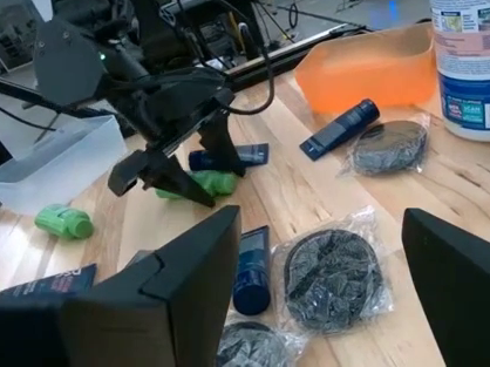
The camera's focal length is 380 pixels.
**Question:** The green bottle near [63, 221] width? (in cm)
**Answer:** Probably around 3.5 cm.

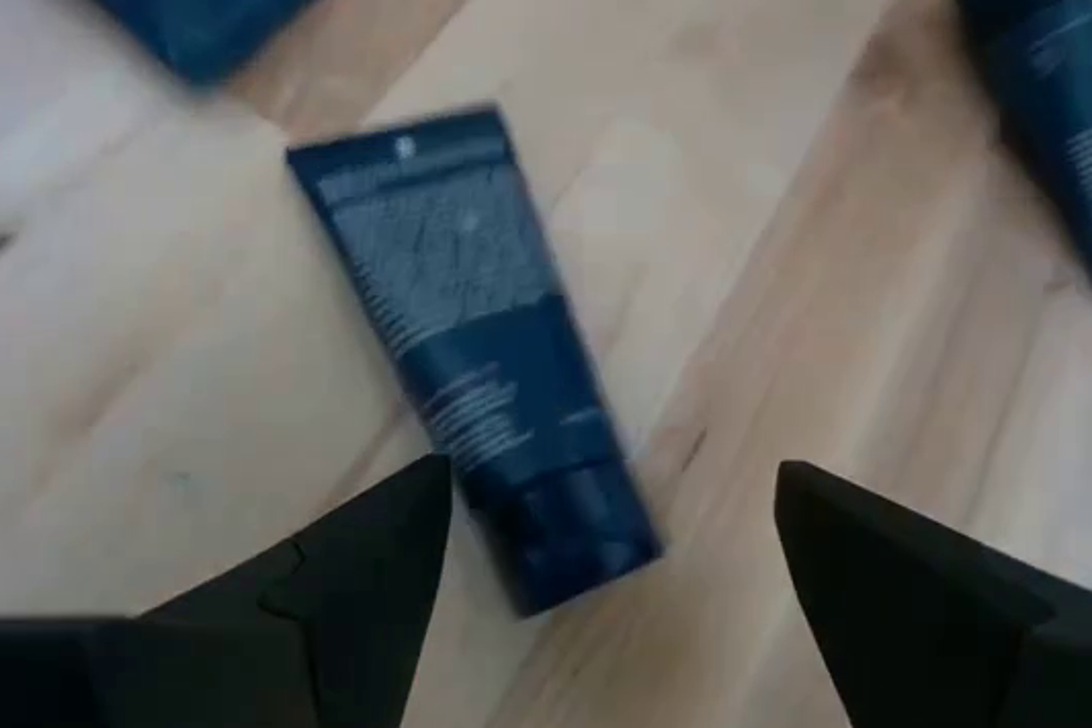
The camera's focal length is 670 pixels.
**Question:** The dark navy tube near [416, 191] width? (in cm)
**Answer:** Probably around 3.4 cm.

